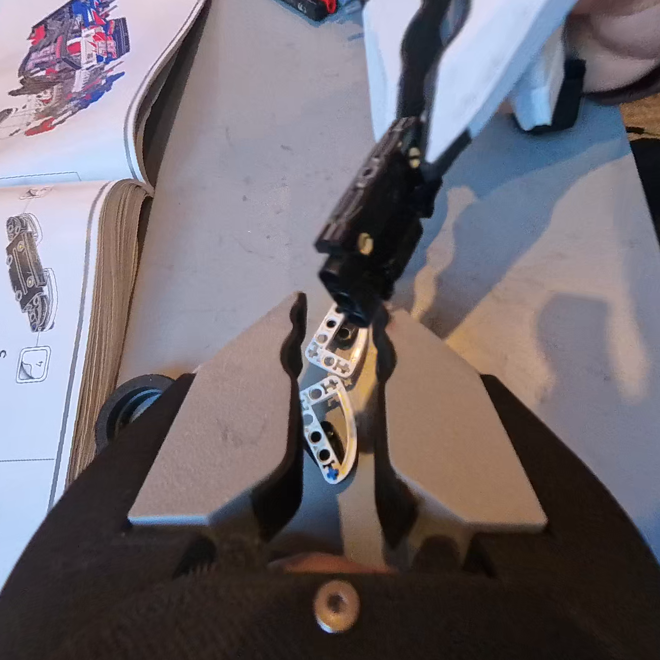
> Looking at this photo, what's the depth of the open instruction booklet at (28, 221)? Tell me briefly.
Approximately 199 millimetres.
> Looking at this photo, what's the depth of the black rubber tyre at (128, 402)? Tell me briefly.
Approximately 180 millimetres.
> Looking at this photo, what's the depth of the spot at (198, 164)? Tell me briefly.
Approximately 245 millimetres.
> Looking at this photo, what's the depth of the spot at (644, 429)? Tell me briefly.
Approximately 153 millimetres.
> Looking at this photo, what's the depth of the spot at (322, 162)? Tell me briefly.
Approximately 231 millimetres.
> Looking at this photo, what's the depth of the spot at (522, 640)? Tell me briefly.
Approximately 46 millimetres.
